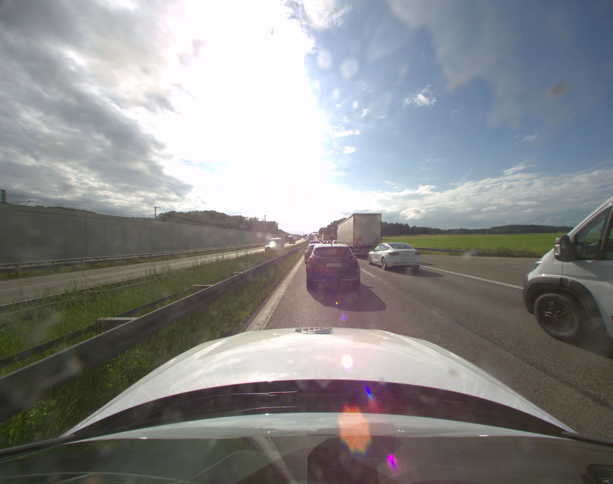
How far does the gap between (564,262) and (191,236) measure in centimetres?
5135

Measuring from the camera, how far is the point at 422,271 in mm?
11026

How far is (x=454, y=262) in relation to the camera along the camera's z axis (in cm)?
1525

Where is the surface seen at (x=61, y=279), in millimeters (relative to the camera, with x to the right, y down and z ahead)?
(-13877, 2156, 12770)

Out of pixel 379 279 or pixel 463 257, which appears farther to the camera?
pixel 463 257

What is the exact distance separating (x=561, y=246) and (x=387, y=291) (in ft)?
13.2

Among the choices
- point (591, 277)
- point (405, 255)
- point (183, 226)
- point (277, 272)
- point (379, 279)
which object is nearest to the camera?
point (591, 277)

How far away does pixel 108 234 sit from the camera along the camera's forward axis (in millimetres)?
27755

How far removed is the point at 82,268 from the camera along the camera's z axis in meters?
18.3

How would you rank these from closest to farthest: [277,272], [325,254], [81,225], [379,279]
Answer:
[325,254]
[379,279]
[277,272]
[81,225]

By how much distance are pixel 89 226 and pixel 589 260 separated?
36.0 metres

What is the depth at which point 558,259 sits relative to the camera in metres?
3.29

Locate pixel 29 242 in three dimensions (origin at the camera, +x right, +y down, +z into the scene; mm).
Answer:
(-24598, 193, 20030)

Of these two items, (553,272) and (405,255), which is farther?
(405,255)

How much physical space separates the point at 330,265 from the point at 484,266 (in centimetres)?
1071

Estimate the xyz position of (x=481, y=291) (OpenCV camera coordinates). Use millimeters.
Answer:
(4979, 1459, 6687)

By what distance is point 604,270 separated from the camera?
114 inches

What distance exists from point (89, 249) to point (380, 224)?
31275mm

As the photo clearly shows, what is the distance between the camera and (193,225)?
47.3 metres

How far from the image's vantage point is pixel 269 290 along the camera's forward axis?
714 cm

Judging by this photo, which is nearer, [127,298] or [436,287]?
[127,298]

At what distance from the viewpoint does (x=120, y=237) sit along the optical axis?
29.6m

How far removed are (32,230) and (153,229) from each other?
50.4ft
